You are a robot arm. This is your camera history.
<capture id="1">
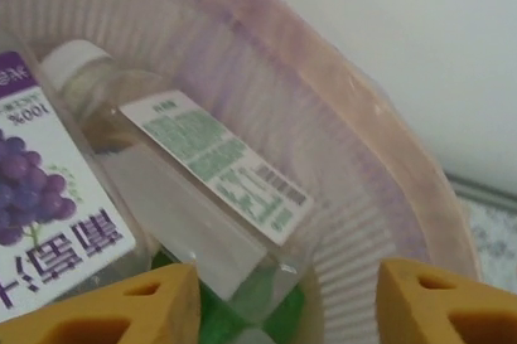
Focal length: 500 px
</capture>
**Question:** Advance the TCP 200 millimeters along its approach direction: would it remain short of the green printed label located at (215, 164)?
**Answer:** no

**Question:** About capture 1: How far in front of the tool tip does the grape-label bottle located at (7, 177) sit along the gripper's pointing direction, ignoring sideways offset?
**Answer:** ~75 millimeters

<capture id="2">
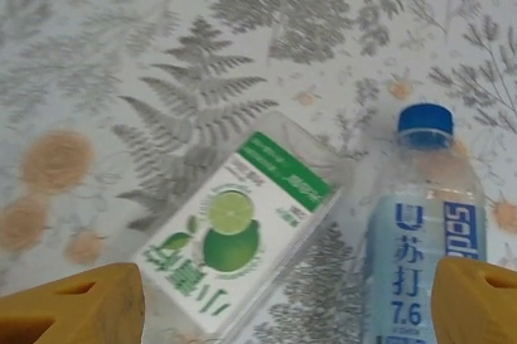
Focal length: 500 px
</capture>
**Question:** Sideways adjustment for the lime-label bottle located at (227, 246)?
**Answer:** left by 28 millimeters

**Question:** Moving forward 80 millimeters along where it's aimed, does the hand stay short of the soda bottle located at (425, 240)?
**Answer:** yes

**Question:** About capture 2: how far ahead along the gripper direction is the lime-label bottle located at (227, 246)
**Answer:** ~117 millimeters

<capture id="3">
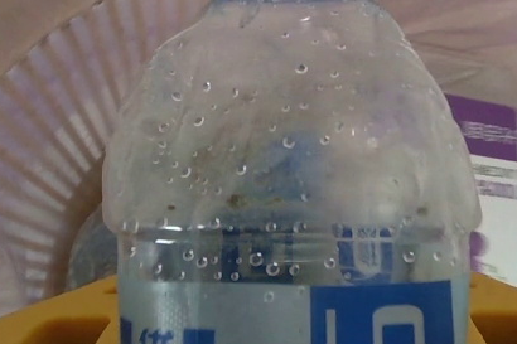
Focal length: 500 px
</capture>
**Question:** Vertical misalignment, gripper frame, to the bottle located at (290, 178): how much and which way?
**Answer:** up by 39 millimeters

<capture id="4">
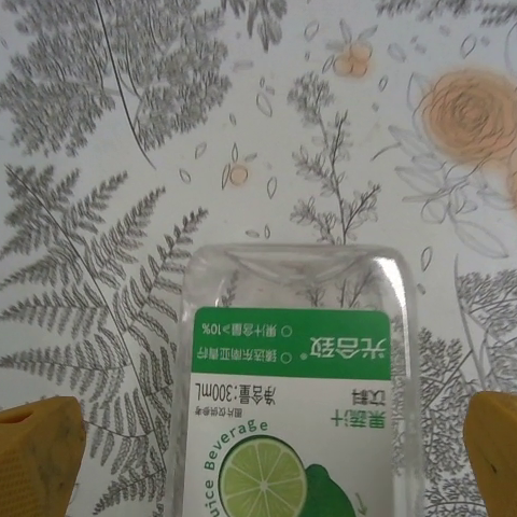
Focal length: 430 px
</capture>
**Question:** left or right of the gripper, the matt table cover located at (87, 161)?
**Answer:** left

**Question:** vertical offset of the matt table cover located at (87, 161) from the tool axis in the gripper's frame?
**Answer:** up by 33 millimeters

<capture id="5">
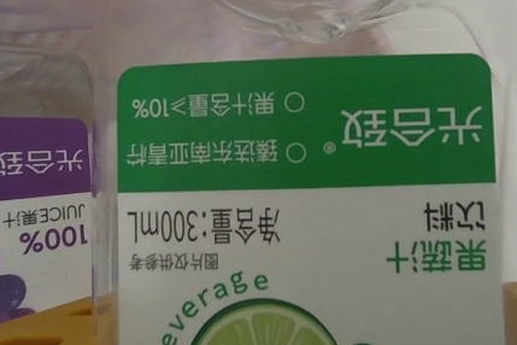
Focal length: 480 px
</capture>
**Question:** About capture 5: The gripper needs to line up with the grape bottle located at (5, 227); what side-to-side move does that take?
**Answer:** left by 68 millimeters

